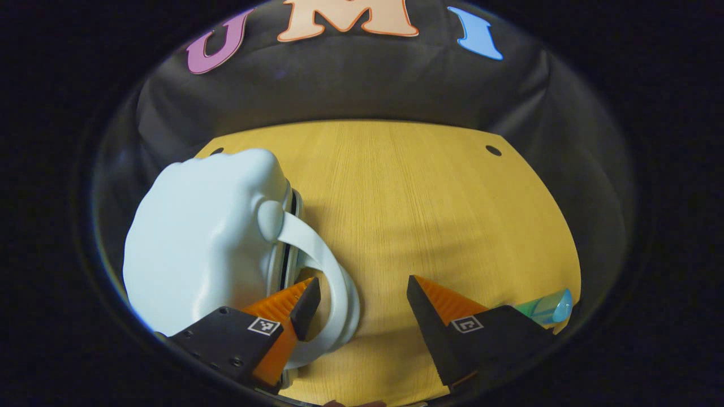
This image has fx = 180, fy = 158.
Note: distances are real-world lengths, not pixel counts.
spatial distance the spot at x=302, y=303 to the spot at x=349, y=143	0.354 metres
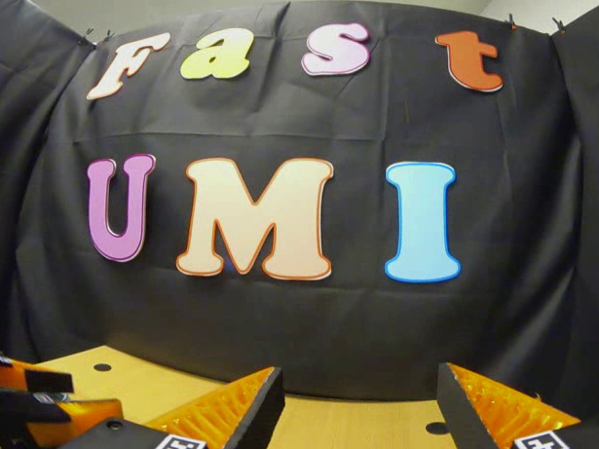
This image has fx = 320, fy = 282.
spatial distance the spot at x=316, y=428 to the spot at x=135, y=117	1.071 metres
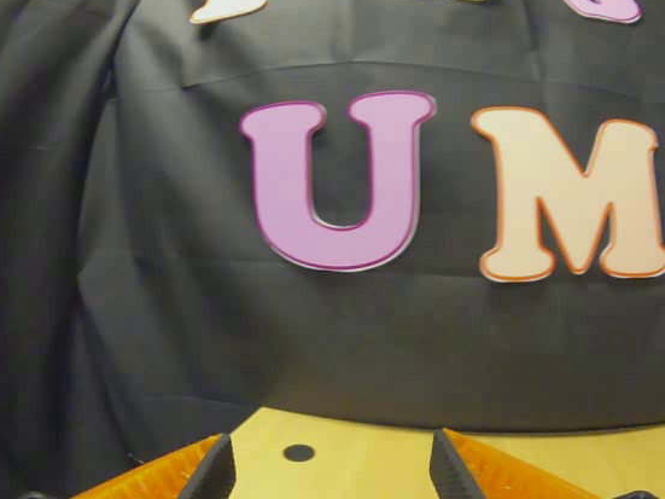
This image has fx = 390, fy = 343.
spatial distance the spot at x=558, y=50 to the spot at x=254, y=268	0.692 metres
